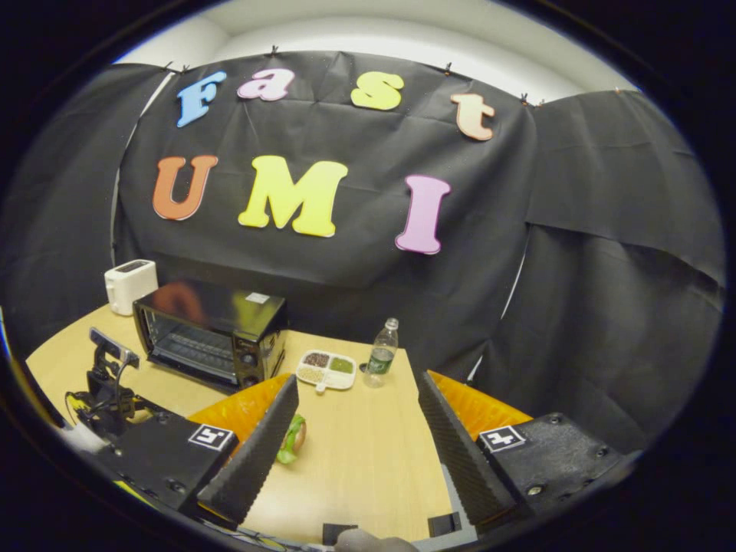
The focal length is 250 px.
direct distance the surface at (528, 399)–the surface at (539, 297) (inches): 15
viewer distance to the surface at (539, 297) (inches): 27
the surface at (198, 142) / the surface at (468, 183) distance (inches): 39
